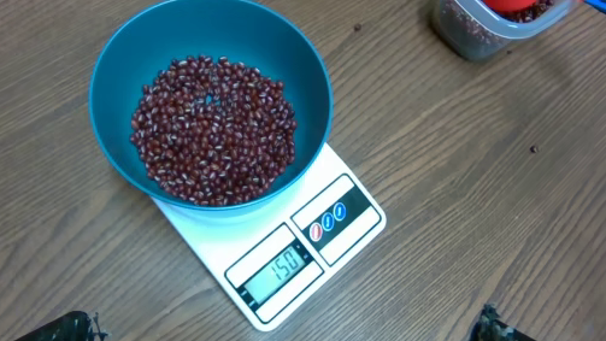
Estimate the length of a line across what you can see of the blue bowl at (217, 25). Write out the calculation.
Real size ≈ 16.6 cm
Opposite edges: (89, 102), (331, 102)
Apparent size = 331 - 89 = 242 px
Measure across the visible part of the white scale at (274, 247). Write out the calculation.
Real size ≈ 15.1 cm
Opposite edges: (208, 269), (343, 161)
Apparent size = √((343 - 208)² + (269 - 161)²) = 173 px
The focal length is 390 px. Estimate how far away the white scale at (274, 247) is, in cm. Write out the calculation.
Distance = focal length · real size / apparent size = 390 · 15.1 / 173 = 34.0 cm
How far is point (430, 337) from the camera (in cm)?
34.6
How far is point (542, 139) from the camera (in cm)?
42.1
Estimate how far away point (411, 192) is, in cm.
38.3
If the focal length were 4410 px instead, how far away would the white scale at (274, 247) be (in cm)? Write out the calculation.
Distance = focal length · real size / apparent size = 4410 · 15.1 / 173 = 384.9 cm
